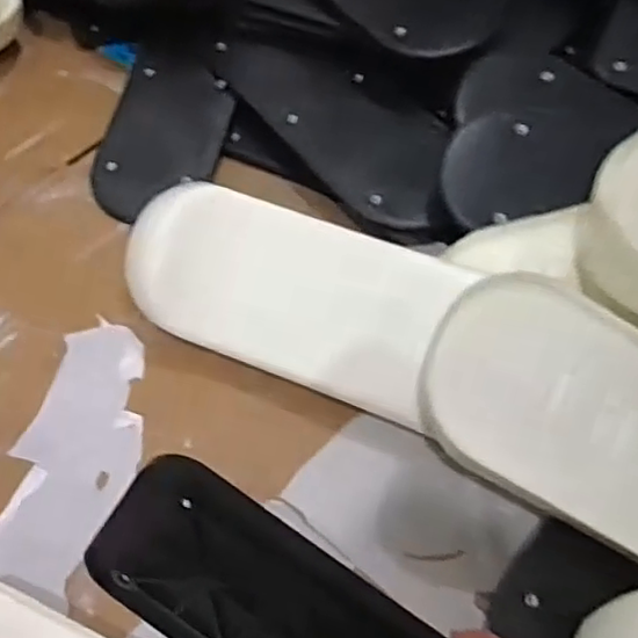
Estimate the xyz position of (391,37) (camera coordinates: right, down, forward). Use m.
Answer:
(0.071, -0.313, 0.897)

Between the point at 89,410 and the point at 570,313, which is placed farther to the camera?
the point at 89,410

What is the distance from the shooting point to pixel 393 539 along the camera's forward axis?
27.16 inches

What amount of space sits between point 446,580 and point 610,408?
0.201 metres

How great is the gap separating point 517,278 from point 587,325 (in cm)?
6.9

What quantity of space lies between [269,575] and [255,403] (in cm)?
34.0

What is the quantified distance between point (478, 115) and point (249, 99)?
27.9 centimetres

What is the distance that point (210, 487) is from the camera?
398 millimetres

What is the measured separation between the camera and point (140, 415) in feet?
2.356

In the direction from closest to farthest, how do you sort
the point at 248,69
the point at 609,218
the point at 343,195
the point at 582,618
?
the point at 582,618, the point at 609,218, the point at 343,195, the point at 248,69

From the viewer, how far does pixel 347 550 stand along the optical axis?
0.671m

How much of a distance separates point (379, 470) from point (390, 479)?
1.3 centimetres

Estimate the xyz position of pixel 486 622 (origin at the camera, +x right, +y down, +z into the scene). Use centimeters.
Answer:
(13.8, 26.1, 64.7)

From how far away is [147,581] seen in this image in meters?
0.450

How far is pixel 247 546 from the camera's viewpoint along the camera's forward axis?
40.7 centimetres

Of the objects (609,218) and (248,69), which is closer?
(609,218)

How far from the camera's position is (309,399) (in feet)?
2.467

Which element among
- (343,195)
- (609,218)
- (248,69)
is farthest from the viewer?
(248,69)

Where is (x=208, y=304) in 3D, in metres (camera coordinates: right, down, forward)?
(-0.114, -0.013, 0.732)

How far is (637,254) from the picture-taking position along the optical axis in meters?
0.672

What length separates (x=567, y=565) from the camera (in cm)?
64.0

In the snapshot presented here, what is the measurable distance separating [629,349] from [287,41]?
2.278 ft

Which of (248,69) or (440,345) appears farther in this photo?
(248,69)
